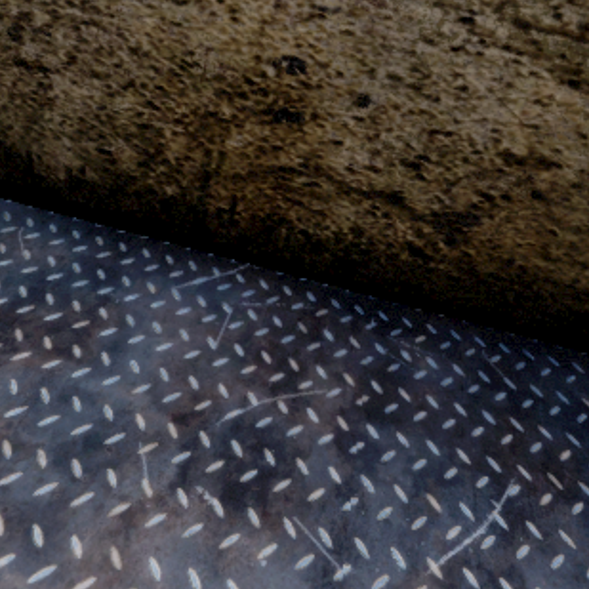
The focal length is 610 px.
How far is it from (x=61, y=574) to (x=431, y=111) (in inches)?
43.7

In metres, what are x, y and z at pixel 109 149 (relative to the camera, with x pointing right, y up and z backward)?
(-0.48, 0.38, -1.56)

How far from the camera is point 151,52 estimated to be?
1375 millimetres

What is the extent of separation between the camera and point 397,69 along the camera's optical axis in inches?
50.8

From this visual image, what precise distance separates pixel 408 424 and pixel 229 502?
426mm

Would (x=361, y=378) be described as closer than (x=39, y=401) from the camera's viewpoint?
No

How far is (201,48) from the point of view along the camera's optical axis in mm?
1347

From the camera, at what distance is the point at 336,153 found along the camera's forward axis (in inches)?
57.0

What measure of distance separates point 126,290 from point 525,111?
1036 millimetres

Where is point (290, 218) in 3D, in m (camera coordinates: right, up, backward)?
(-0.01, 0.21, -1.59)

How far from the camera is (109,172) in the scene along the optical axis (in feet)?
5.27

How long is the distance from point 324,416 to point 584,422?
0.63 m

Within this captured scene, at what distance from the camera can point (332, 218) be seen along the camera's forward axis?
1564 millimetres

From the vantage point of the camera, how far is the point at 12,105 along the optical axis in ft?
5.04

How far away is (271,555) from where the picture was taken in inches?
44.3

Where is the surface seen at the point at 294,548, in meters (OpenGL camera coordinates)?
(0.00, -0.42, -1.14)

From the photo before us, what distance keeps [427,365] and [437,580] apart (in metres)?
0.51

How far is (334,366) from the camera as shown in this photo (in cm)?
147

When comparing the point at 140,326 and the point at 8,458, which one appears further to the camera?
the point at 140,326

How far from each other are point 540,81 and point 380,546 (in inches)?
38.4

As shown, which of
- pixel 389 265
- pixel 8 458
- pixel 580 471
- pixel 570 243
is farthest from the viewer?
pixel 389 265

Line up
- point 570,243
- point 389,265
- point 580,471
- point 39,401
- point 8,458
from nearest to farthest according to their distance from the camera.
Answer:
point 8,458
point 39,401
point 580,471
point 570,243
point 389,265

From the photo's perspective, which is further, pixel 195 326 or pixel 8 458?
pixel 195 326
